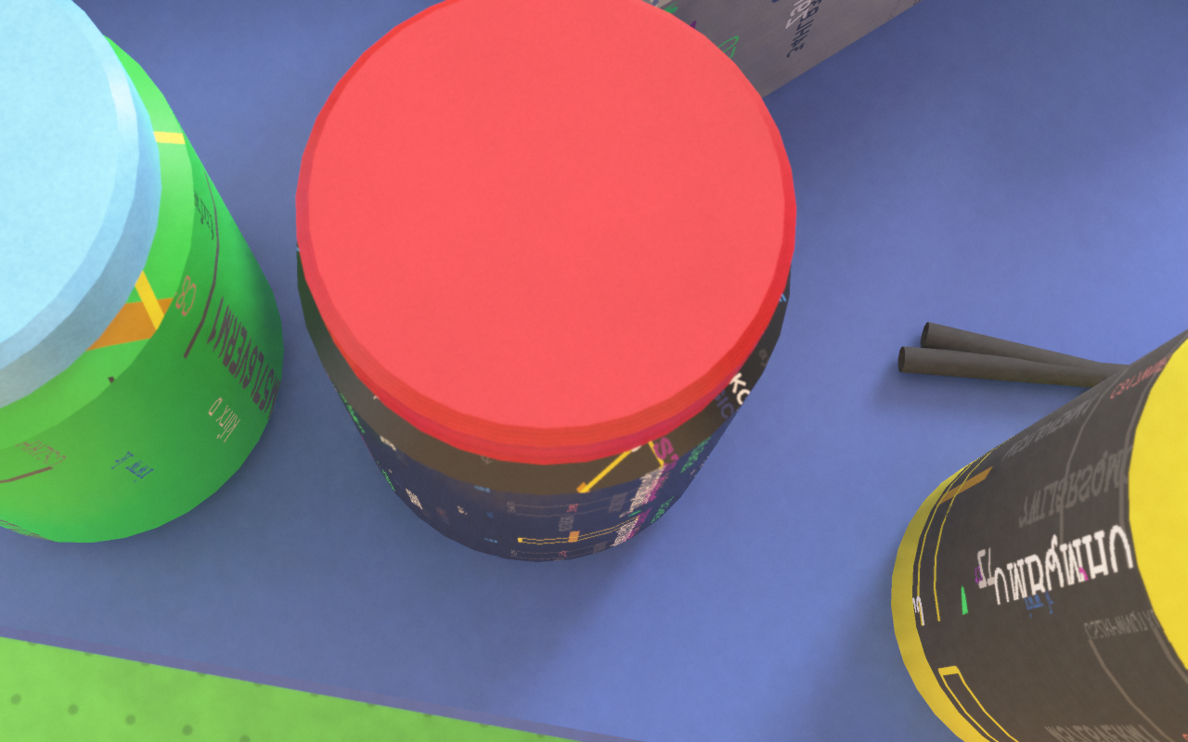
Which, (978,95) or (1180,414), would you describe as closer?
(1180,414)

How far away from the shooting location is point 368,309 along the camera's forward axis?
16.6cm

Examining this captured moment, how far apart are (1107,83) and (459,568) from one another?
0.585 ft

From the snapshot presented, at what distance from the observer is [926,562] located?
23.7cm

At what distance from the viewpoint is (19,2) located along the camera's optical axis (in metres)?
0.175

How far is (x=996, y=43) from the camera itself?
11.54 inches

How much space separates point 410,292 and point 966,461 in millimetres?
144

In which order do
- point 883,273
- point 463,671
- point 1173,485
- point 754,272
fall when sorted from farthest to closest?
point 883,273 → point 463,671 → point 754,272 → point 1173,485

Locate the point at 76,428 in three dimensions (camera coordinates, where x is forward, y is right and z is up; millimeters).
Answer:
(185, -73, -8)

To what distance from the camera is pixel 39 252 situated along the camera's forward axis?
165mm

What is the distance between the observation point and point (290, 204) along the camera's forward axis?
27.4cm

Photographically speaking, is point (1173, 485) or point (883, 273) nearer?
point (1173, 485)

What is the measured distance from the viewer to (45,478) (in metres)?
0.197

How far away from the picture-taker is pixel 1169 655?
154 mm

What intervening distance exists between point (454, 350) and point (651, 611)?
0.107m

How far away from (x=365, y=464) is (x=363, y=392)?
0.081m

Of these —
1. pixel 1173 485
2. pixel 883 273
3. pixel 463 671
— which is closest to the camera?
pixel 1173 485

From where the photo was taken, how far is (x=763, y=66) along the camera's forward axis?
10.54 inches

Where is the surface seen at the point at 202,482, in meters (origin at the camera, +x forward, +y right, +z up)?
(0.241, -0.072, -0.021)

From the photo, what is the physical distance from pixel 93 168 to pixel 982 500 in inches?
5.68

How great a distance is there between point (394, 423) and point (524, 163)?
4.0 cm

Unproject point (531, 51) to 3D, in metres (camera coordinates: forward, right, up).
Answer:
(0.177, -0.009, 0.043)

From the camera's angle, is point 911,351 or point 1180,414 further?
point 911,351
